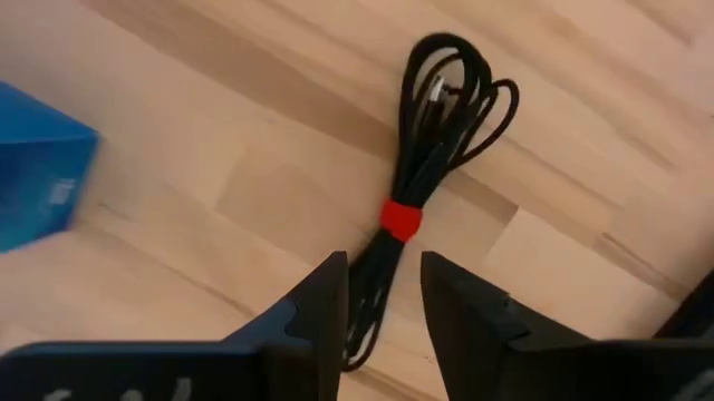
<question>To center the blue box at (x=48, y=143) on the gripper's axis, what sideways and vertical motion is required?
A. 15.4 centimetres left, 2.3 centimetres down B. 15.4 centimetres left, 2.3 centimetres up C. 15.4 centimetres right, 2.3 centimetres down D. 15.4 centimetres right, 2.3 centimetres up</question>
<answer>B. 15.4 centimetres left, 2.3 centimetres up</answer>
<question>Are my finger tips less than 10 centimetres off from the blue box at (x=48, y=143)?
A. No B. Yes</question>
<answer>A. No</answer>
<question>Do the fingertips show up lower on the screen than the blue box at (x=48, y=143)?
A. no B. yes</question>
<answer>B. yes</answer>
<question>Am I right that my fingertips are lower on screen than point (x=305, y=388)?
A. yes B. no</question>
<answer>B. no</answer>
